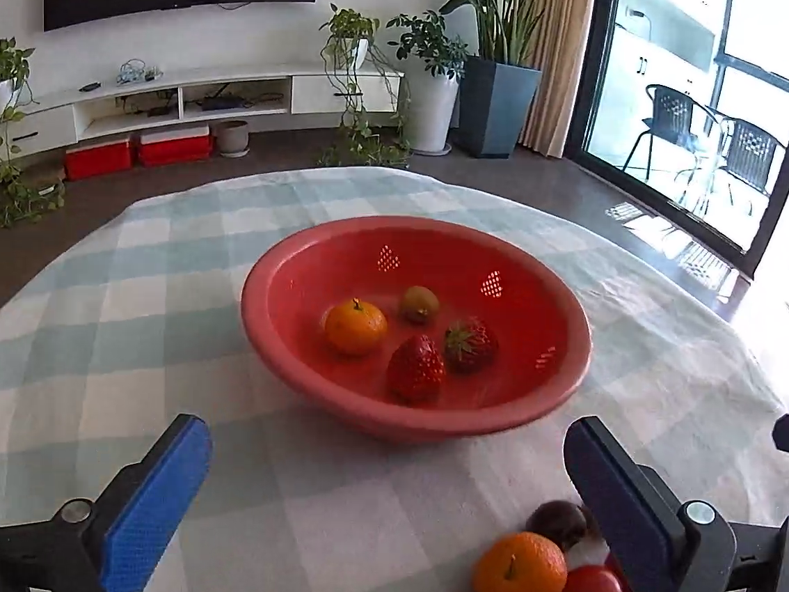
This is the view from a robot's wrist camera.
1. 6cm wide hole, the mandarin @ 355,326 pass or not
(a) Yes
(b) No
(a)
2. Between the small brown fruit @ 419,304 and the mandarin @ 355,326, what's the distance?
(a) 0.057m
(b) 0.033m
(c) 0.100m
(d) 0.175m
(a)
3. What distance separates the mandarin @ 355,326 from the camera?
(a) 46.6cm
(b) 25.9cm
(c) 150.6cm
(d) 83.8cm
(b)
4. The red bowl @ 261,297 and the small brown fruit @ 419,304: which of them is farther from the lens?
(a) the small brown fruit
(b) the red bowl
(a)
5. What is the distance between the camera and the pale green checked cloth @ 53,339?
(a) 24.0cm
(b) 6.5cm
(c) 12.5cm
(a)
